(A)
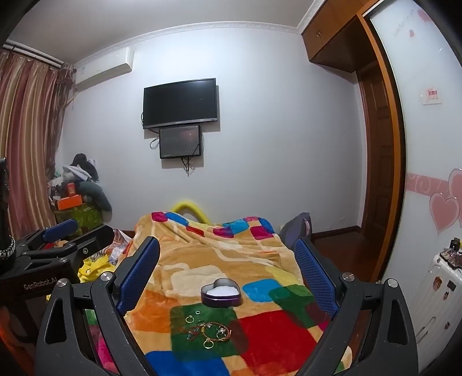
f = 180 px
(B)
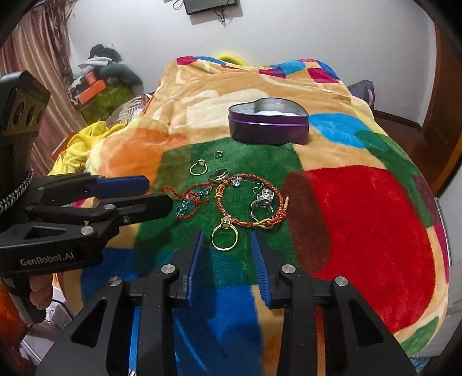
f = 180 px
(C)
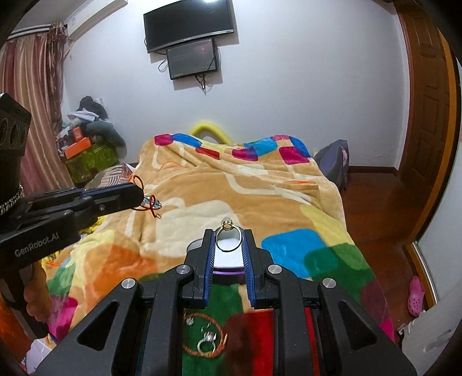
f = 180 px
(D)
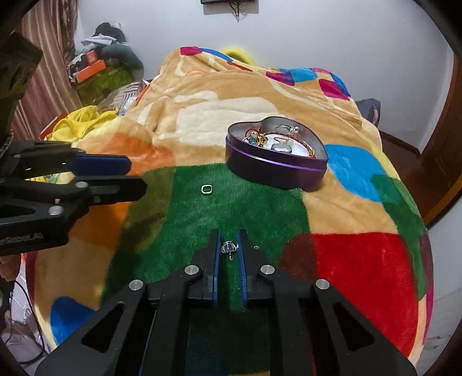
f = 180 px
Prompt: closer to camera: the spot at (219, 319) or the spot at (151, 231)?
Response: The spot at (219, 319).

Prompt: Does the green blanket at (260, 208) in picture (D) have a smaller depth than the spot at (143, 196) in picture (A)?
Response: Yes.

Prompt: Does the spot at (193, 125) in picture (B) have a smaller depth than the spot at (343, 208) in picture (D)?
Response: No.

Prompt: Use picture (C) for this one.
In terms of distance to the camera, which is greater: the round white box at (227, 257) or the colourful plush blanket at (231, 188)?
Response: The colourful plush blanket.

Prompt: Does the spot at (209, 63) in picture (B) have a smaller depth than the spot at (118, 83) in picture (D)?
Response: Yes.

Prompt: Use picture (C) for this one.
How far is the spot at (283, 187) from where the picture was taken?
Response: 0.49 m.

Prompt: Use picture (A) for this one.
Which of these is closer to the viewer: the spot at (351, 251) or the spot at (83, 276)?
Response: The spot at (83, 276).

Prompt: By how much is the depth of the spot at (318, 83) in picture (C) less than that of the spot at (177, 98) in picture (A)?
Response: 0.37 m.

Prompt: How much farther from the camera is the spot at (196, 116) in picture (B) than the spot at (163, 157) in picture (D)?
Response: 0.10 m.

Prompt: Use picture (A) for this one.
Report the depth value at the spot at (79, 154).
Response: 1.54 m.

